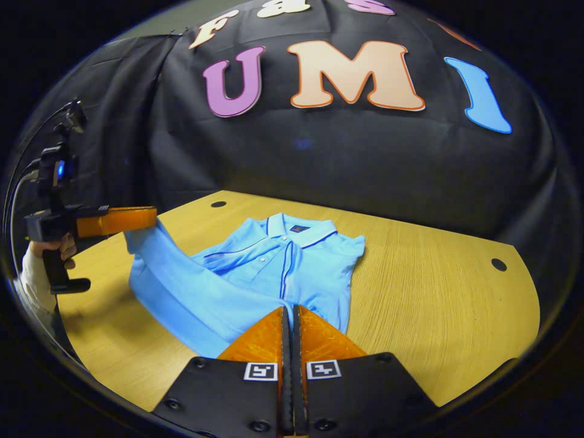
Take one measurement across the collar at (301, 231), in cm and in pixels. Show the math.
Physical span ~ 14.5 cm
Opposite edges: (266, 226), (328, 235)
Span in pixels = sqrt((328 - 266)**2 + (235 - 226)**2) = 63 px
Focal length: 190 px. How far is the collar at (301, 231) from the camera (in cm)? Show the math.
Distance = focal length * physical span / span in pixels = 190 * 14.5 / 63 = 43.7 cm
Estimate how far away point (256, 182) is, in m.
0.63
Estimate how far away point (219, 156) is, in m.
0.63
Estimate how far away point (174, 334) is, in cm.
17.7
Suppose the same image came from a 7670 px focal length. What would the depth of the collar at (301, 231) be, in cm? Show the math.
Distance = focal length * physical span / span in pixels = 7670 * 14.5 / 63 = 1765.3 cm
